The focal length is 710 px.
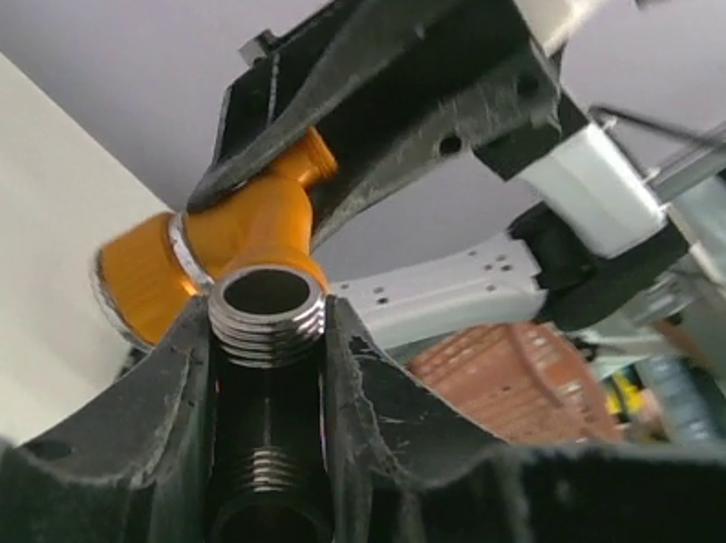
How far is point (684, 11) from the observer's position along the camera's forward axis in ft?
2.377

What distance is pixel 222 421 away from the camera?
0.388 feet

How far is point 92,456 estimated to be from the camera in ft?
0.230

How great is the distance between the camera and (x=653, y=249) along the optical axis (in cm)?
55.0

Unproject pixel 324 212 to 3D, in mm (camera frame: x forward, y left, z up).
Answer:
(225, 13, 19)

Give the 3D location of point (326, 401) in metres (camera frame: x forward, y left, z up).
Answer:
(0.120, 0.006, -0.021)

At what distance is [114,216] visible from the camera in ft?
2.268

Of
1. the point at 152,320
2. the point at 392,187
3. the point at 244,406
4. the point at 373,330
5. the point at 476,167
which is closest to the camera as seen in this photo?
the point at 244,406

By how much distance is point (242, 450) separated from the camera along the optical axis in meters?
0.112

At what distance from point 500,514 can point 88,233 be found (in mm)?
660

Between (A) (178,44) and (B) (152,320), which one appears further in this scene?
(A) (178,44)

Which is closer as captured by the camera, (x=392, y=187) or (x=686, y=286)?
(x=392, y=187)

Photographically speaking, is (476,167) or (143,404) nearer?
(143,404)

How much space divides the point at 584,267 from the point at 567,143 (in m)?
0.154

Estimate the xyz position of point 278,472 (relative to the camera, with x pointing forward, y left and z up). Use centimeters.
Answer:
(10.9, 1.3, -3.0)

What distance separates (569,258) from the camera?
1.867ft

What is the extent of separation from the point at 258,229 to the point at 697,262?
0.876 m

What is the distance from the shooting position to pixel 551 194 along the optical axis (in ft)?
1.609

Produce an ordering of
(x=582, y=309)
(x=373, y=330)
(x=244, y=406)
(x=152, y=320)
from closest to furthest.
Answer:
(x=244, y=406) < (x=152, y=320) < (x=373, y=330) < (x=582, y=309)

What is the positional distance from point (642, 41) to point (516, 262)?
0.320m

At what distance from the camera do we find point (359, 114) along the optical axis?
257mm

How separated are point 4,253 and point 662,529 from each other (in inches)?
23.49

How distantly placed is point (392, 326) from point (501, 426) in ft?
1.500
